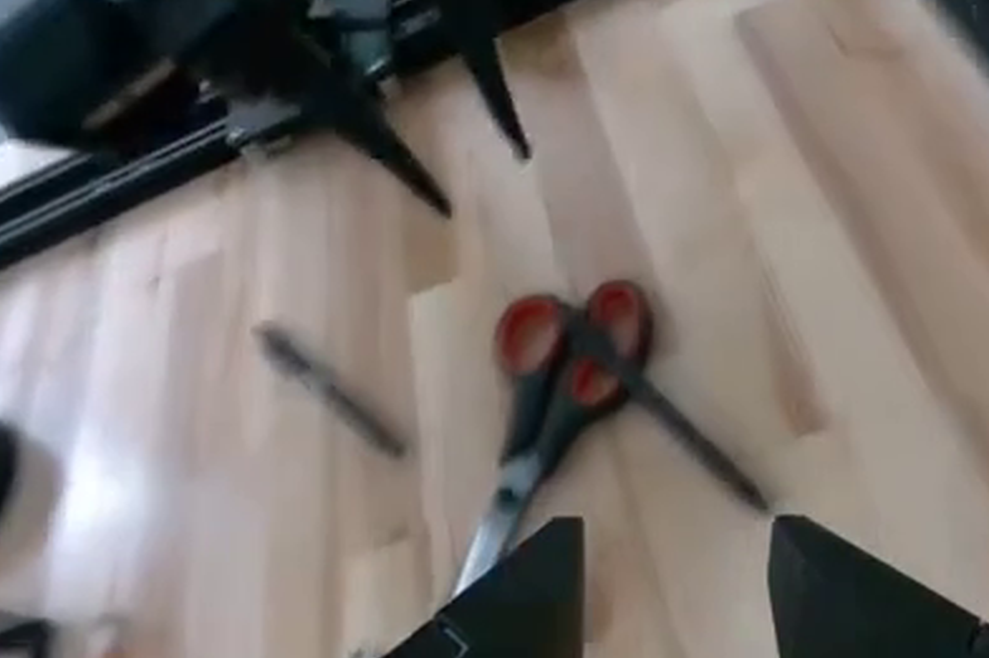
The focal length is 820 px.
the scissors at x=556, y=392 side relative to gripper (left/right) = left
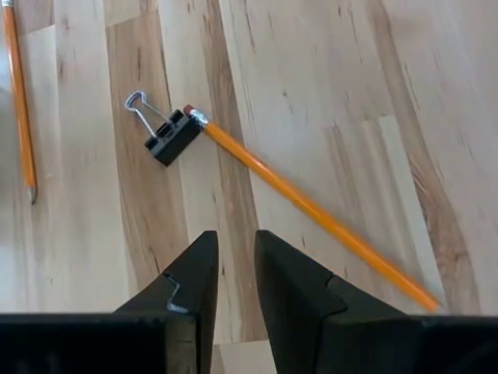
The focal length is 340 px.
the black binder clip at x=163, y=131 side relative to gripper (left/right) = left
